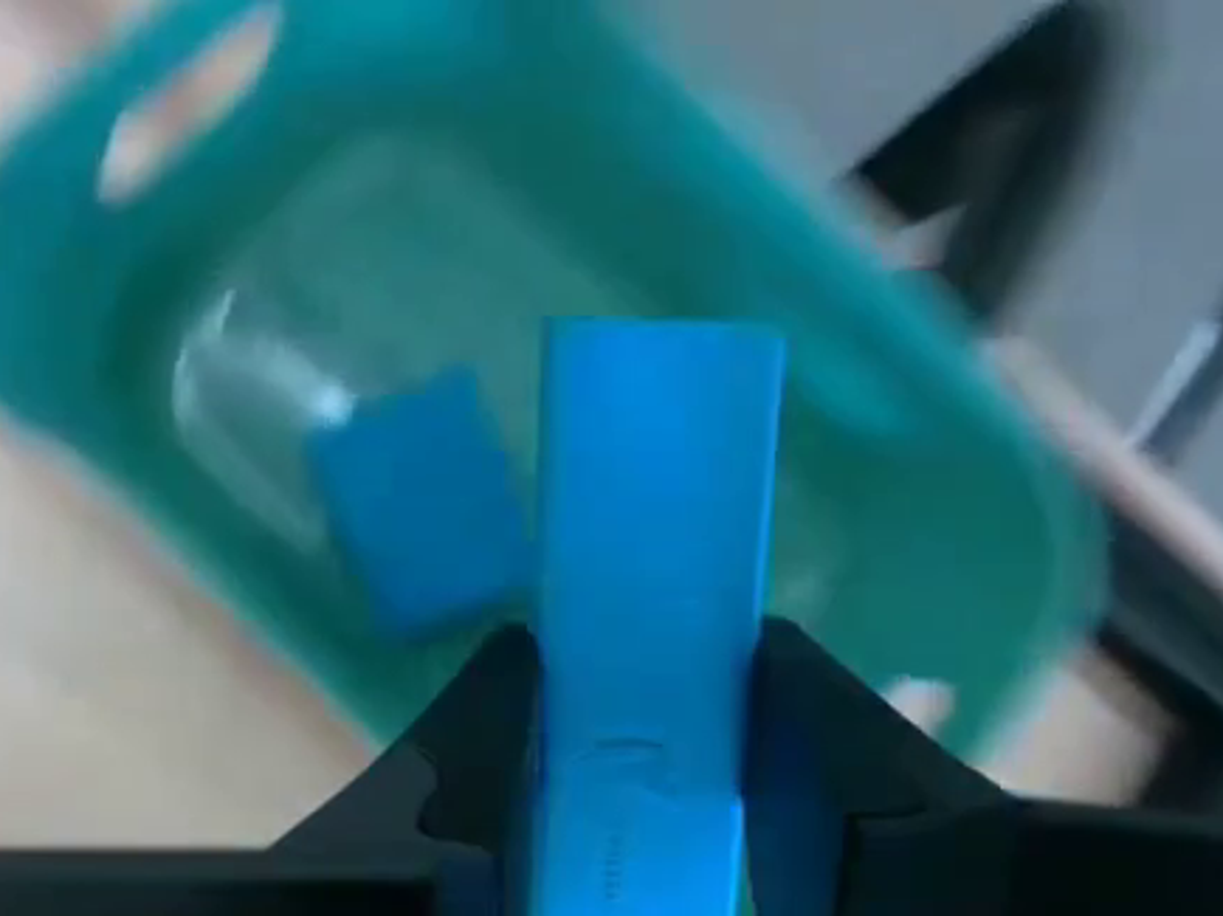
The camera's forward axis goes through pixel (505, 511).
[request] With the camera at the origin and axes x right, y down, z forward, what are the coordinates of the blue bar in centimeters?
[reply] [1.5, 0.0, 9.3]
